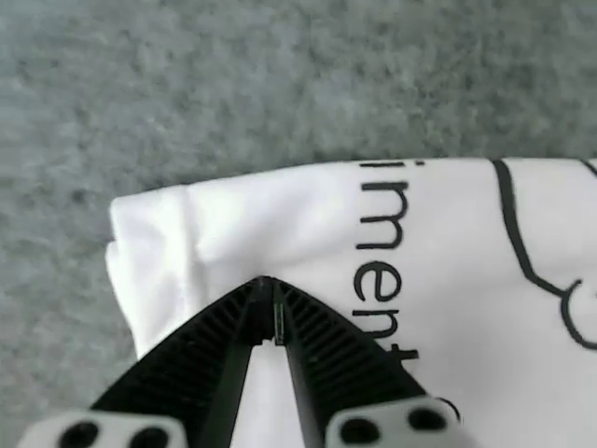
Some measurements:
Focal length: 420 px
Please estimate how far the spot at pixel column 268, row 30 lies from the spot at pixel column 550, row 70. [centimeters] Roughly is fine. 8 cm.
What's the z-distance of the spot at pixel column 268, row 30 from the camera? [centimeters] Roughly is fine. 12 cm.
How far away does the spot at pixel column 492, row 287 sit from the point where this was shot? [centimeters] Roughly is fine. 13 cm.
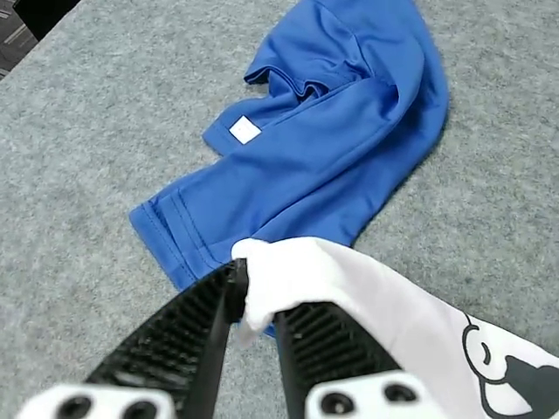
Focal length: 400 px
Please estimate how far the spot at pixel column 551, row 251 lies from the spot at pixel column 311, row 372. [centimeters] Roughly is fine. 21 cm.
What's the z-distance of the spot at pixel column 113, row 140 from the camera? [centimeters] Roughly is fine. 34 cm.
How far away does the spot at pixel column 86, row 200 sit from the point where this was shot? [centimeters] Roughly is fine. 32 cm.
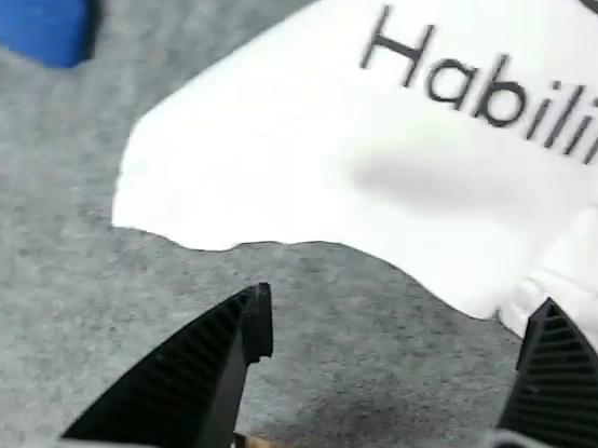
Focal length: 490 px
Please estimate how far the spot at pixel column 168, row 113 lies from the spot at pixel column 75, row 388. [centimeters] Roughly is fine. 14 cm.
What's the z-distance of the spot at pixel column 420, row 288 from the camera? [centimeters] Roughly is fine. 21 cm.
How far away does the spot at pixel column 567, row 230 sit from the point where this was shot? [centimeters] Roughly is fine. 19 cm.
